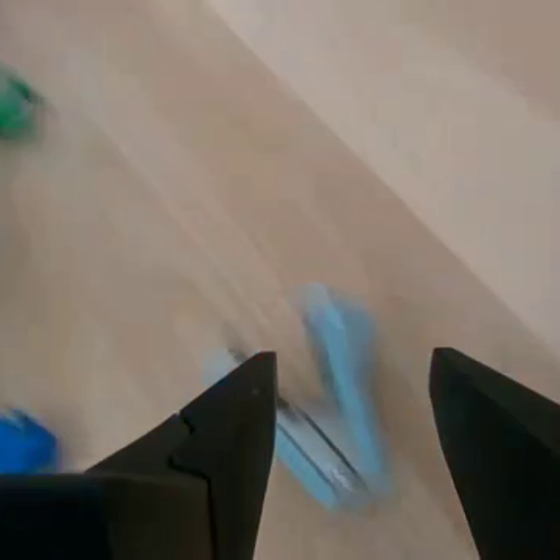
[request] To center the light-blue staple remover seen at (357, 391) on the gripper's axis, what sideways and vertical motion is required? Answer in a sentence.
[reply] To line the gripper up with the light-blue staple remover seen at (357, 391) in its own frame, it should move 0.005 m to the right and 0.028 m down.
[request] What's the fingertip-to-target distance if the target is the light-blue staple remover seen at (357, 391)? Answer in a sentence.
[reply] The gap between the jaw tips and the light-blue staple remover seen at (357, 391) is about 0.046 m.
